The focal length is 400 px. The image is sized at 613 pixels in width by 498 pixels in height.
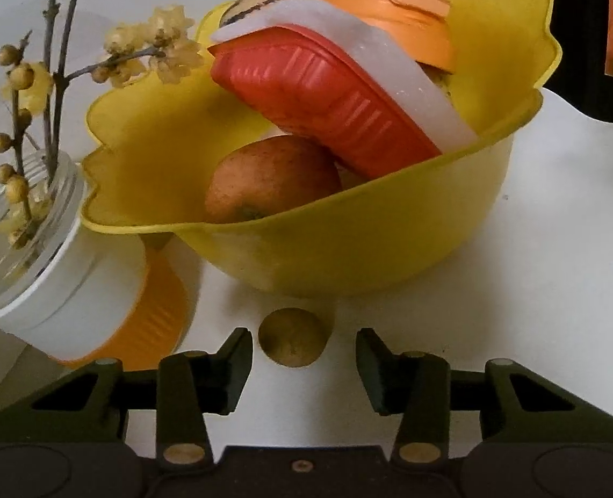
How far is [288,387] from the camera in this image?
0.170 m

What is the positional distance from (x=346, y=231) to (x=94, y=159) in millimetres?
115

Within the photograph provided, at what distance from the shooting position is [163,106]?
20.0cm

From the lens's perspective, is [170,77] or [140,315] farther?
[140,315]

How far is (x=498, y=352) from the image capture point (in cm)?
14.9

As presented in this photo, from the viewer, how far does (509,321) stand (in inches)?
6.10

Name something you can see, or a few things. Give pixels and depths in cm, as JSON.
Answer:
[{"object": "yellow bowl", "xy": [352, 242], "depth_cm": 12.1}, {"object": "small brown fruit", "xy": [291, 336], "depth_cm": 16.3}]

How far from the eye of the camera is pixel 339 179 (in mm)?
168

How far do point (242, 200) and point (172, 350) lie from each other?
0.093m

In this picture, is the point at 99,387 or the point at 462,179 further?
the point at 462,179

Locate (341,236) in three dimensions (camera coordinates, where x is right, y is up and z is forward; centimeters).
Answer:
(1.0, 0.4, 11.5)

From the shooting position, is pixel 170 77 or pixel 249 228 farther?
pixel 170 77

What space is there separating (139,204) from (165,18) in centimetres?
7.7

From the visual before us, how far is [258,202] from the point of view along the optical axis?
151 millimetres

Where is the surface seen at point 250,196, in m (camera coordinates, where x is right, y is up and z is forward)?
(-0.021, 0.020, 0.152)

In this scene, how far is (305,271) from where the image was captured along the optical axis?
5.36 inches

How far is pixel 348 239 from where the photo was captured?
4.66 inches

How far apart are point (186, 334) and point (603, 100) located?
0.517 meters
